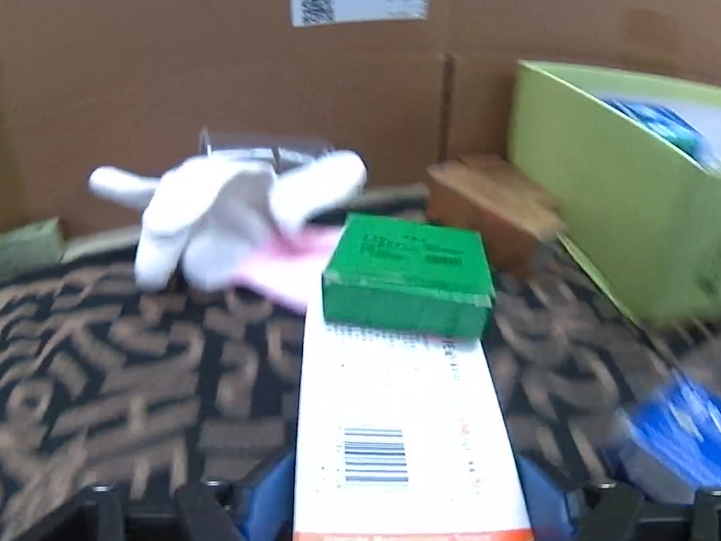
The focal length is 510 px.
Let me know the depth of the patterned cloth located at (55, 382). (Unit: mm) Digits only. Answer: 188
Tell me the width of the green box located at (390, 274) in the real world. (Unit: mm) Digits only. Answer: 59
